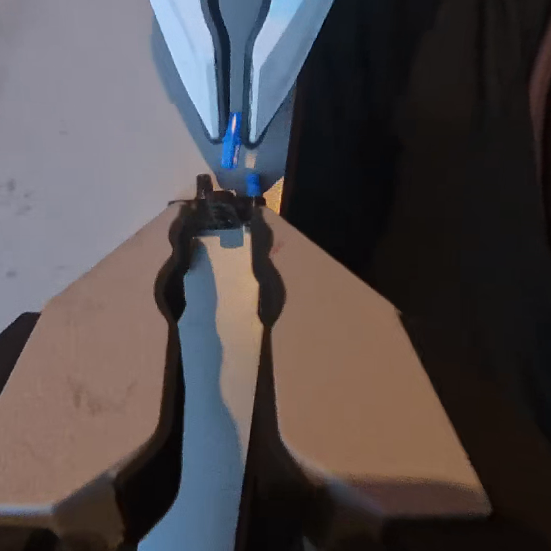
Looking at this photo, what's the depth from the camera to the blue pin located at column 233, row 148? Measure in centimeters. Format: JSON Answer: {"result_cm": 14.9}
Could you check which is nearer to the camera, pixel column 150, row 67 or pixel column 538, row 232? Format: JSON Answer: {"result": "pixel column 150, row 67"}
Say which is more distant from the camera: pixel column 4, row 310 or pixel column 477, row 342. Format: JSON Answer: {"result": "pixel column 477, row 342"}
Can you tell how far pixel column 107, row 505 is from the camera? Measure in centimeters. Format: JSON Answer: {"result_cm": 6.6}
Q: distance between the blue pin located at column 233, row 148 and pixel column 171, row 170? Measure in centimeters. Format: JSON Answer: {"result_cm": 3.4}
